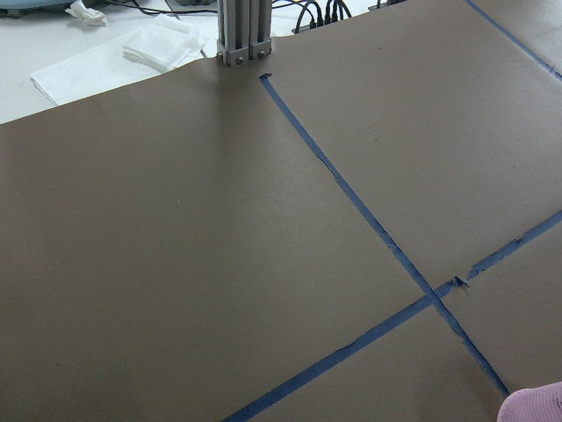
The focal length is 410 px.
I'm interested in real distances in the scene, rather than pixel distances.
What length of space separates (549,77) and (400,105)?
0.808 ft

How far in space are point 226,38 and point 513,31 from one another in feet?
1.51

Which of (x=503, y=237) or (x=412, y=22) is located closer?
(x=503, y=237)

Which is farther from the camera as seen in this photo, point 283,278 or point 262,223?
point 262,223

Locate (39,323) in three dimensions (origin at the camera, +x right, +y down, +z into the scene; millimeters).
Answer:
(-212, 96, 357)

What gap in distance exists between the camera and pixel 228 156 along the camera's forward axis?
46.7 centimetres

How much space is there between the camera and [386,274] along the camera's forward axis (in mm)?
407

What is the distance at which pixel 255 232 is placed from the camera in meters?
0.42

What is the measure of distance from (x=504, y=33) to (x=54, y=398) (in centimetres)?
74.9

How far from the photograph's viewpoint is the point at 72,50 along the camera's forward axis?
68.3cm

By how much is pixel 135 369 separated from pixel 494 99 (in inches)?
21.43

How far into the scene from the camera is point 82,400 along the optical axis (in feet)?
1.08

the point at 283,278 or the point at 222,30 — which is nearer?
the point at 283,278

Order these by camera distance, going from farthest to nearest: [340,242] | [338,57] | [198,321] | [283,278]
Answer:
1. [338,57]
2. [340,242]
3. [283,278]
4. [198,321]

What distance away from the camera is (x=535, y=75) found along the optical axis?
0.59 metres

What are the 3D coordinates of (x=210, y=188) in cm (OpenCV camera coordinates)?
(-7.7, -2.7, 44.3)

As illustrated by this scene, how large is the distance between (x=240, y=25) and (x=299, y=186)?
21.3cm

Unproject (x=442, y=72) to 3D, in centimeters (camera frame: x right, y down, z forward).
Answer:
(22.6, -19.8, 57.4)

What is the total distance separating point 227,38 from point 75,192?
0.835 feet

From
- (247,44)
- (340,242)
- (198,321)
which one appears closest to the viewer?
(198,321)

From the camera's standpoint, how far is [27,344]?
34.7cm

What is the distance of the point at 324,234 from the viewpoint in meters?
0.42

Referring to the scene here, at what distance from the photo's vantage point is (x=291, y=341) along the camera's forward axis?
366 mm
